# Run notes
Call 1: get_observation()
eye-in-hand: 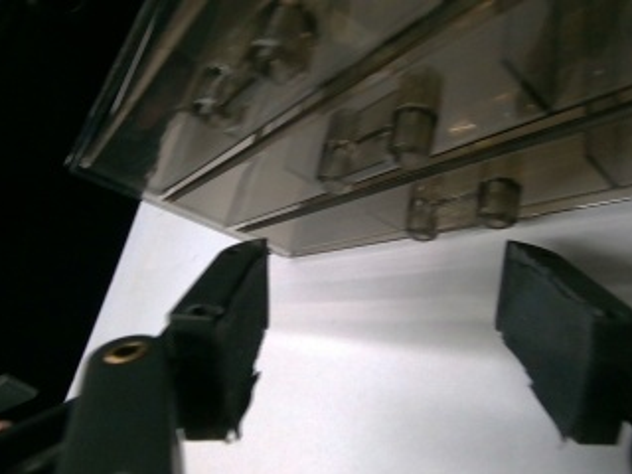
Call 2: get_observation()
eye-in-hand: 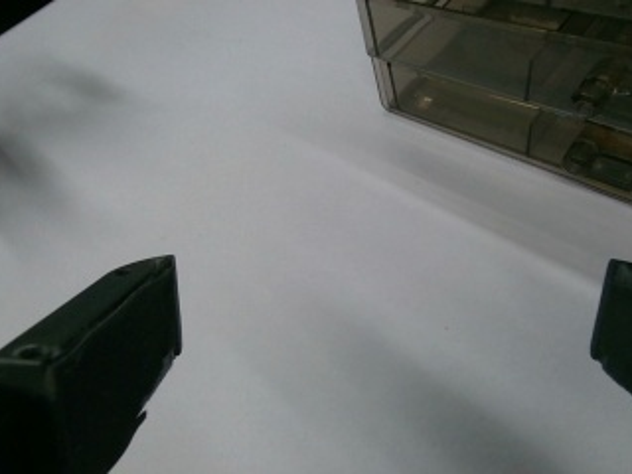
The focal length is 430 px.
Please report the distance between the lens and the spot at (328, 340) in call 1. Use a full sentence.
In camera coordinates, the spot at (328, 340) in call 1 has a depth of 174 mm.
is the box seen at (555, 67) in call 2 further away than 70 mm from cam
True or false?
True.
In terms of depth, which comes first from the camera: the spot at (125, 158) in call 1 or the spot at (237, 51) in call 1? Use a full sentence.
The nearer to the camera, of the spot at (125, 158) in call 1 and the spot at (237, 51) in call 1, is the spot at (237, 51) in call 1.
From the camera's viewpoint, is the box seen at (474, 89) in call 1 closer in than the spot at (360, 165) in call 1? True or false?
True.
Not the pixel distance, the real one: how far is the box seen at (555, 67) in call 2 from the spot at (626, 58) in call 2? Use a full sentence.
The box seen at (555, 67) in call 2 and the spot at (626, 58) in call 2 sit about 22 mm from each other.
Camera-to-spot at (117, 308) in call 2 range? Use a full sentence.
In camera coordinates, the spot at (117, 308) in call 2 has a depth of 69 mm.
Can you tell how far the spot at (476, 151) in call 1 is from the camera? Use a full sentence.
The depth of the spot at (476, 151) in call 1 is 98 mm.
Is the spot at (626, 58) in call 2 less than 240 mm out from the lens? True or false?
True.
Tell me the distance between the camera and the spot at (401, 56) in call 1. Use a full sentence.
The camera is separated from the spot at (401, 56) in call 1 by 78 mm.
